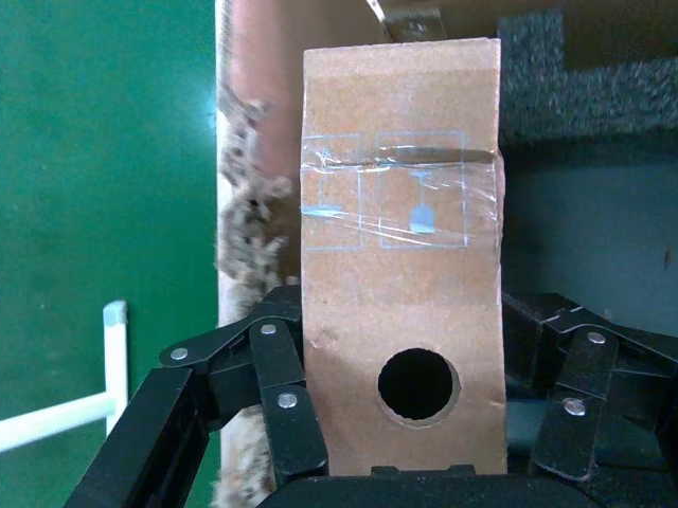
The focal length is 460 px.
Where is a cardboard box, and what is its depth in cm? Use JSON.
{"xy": [400, 168], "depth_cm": 12.5}
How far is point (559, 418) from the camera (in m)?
0.088
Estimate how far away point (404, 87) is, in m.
0.126
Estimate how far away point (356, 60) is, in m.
0.127
